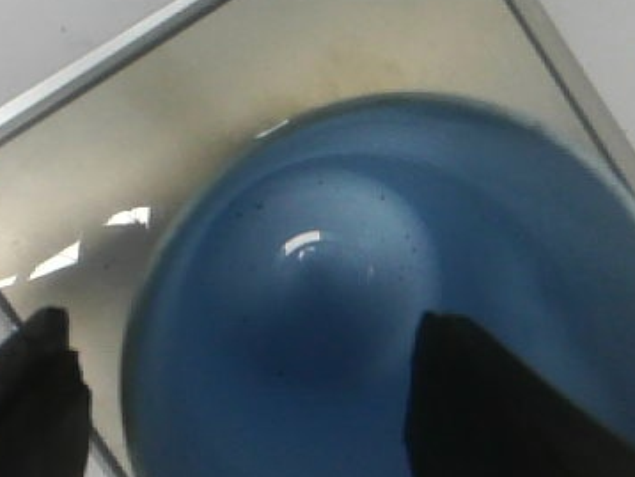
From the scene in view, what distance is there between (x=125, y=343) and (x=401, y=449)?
0.185 ft

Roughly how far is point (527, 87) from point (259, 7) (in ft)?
0.211

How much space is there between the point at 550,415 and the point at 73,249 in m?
0.124

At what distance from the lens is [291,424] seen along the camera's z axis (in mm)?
170

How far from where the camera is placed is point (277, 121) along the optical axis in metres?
0.193

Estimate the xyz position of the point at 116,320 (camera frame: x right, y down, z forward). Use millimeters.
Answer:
(-45, 18, 193)

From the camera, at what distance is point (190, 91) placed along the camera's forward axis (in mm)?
190

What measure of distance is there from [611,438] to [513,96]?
12.5 cm

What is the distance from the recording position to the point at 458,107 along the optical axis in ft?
0.435

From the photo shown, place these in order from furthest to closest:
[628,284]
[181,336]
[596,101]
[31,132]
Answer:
1. [596,101]
2. [31,132]
3. [181,336]
4. [628,284]

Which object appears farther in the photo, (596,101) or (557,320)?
(596,101)

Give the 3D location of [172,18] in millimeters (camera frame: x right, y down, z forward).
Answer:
(-32, -49, 188)

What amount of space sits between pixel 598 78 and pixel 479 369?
16.2cm

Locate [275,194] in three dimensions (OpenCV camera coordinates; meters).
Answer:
(-0.009, -0.009, 0.184)

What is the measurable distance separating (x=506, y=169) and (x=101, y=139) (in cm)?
9.3

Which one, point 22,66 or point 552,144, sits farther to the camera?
point 22,66

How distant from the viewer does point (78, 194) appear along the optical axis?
0.618ft

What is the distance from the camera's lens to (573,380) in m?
0.137

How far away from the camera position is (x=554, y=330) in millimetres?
139

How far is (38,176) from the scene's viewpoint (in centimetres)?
18.7

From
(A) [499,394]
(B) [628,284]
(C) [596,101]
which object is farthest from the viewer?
(C) [596,101]

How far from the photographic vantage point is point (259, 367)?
0.593 ft

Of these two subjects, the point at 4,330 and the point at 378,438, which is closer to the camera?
the point at 378,438
